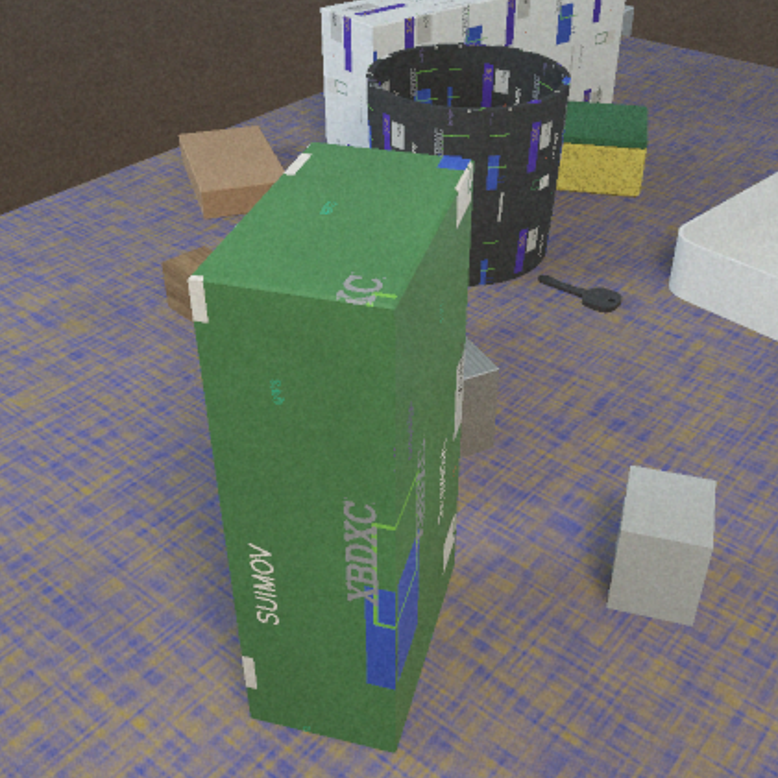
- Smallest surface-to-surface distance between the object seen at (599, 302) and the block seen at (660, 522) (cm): 17.5
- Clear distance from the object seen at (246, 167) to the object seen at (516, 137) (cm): 6.5
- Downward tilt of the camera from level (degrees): 36
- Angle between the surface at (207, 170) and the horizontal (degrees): 0
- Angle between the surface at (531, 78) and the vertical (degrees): 1
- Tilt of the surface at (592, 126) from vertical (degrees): 90
